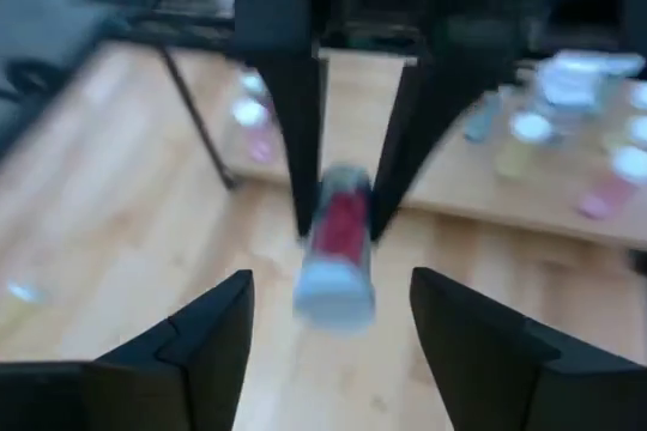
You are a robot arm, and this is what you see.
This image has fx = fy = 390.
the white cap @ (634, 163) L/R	right
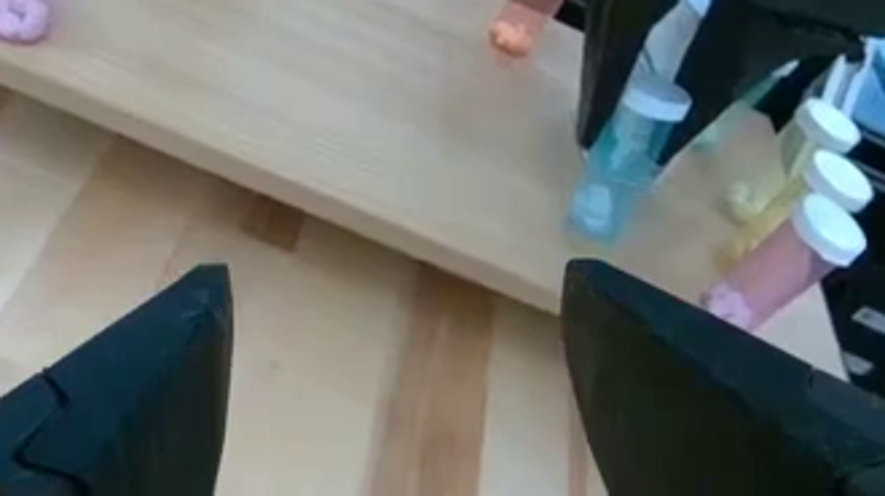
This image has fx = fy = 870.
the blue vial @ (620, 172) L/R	right
